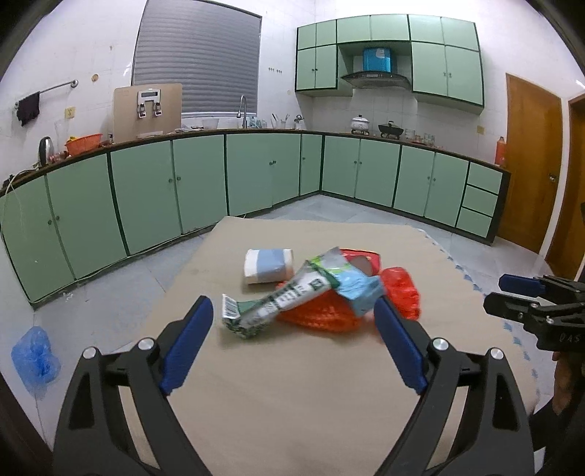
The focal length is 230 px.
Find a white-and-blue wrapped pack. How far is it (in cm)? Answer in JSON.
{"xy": [268, 265], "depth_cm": 33.2}
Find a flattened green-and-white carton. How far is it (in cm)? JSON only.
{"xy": [278, 300], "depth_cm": 24.9}
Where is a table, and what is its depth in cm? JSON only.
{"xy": [292, 384], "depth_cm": 19.7}
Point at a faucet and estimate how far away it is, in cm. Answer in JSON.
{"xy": [243, 108], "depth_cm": 207.2}
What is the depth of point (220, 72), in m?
1.70
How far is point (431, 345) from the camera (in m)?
0.07
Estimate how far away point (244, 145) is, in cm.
168.5
